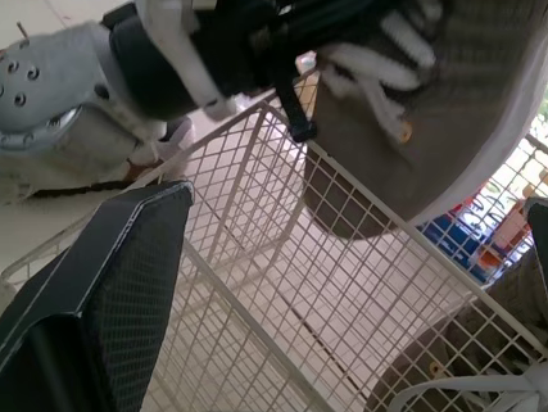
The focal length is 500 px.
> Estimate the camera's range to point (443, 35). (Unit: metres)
0.166 metres.
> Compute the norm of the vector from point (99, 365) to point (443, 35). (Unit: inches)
5.9 inches.
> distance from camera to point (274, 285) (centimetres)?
41.0 centimetres.
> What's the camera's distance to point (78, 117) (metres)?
0.203 metres.
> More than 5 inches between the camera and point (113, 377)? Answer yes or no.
No.
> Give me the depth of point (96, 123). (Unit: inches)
8.2 inches.
